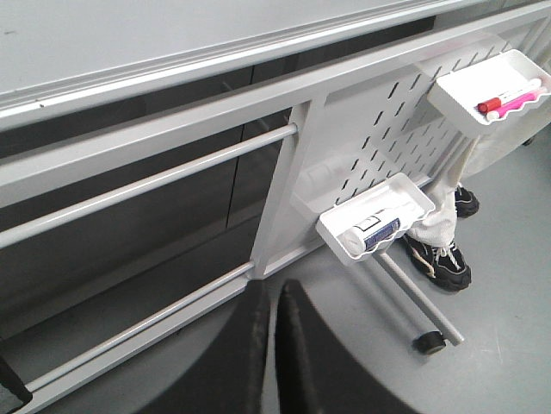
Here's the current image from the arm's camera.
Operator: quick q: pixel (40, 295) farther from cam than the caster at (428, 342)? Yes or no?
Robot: No
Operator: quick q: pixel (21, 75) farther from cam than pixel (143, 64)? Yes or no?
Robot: No
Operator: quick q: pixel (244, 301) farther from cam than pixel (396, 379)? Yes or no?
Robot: No
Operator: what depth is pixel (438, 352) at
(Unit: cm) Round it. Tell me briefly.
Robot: From where the picture was taken, pixel (438, 352) is about 108 centimeters away.
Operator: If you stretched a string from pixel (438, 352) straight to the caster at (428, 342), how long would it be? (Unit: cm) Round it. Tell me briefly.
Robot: The estimated distance from the caster at (428, 342) to pixel (438, 352) is 6 centimeters.
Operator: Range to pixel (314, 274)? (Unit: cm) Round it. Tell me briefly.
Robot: Looking through the camera, pixel (314, 274) is about 114 centimeters away.
